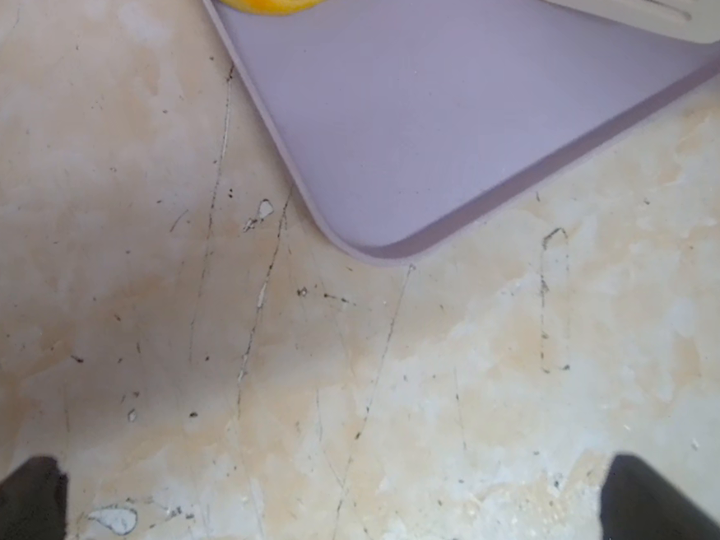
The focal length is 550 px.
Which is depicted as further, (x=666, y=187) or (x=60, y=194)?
(x=666, y=187)

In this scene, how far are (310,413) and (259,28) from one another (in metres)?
0.15

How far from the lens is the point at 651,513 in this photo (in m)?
0.09

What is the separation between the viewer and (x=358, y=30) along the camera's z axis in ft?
0.78

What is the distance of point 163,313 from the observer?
0.722ft

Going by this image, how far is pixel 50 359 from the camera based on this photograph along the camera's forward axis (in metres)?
0.21

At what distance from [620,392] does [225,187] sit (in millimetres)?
183

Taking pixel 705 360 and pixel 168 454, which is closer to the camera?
pixel 168 454

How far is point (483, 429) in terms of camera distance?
23.9 centimetres

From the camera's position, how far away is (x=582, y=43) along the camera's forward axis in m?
0.26

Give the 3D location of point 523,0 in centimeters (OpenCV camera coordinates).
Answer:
(7.8, -12.0, 25.2)

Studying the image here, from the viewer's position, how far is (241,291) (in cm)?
22.5

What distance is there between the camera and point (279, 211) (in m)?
0.23

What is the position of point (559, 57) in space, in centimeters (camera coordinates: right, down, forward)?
(9.3, -9.3, 25.3)

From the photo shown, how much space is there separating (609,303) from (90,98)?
236 millimetres

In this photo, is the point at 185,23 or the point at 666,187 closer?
the point at 185,23

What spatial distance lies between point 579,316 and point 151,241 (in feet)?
0.59

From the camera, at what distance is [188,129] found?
226mm

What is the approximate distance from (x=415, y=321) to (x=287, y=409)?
6.1cm

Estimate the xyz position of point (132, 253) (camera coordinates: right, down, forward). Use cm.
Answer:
(-9.1, -0.7, 21.9)

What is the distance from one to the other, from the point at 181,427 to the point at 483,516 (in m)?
0.12
